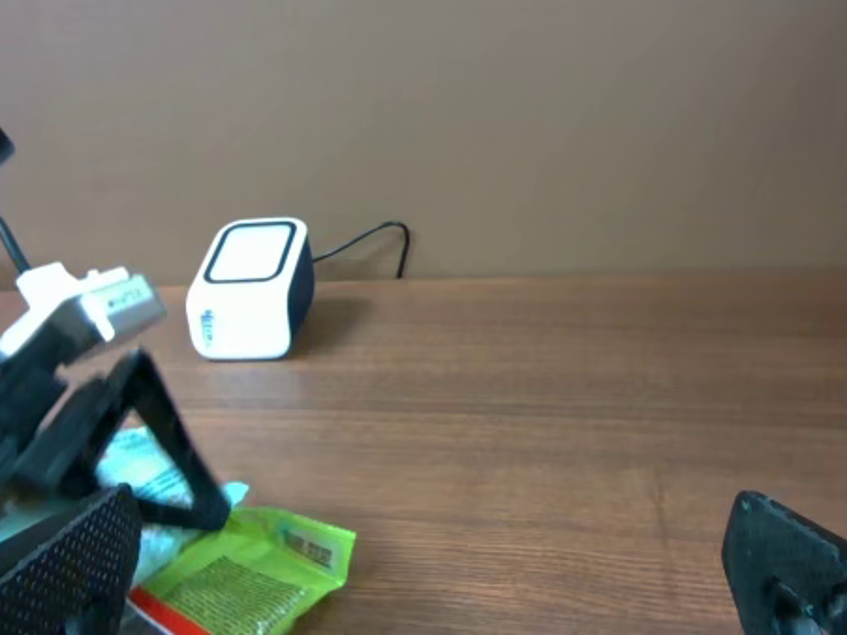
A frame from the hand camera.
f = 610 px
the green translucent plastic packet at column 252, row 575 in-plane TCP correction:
8.5 cm to the left and 16.7 cm down
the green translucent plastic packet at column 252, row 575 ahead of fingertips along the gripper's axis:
13.2 cm
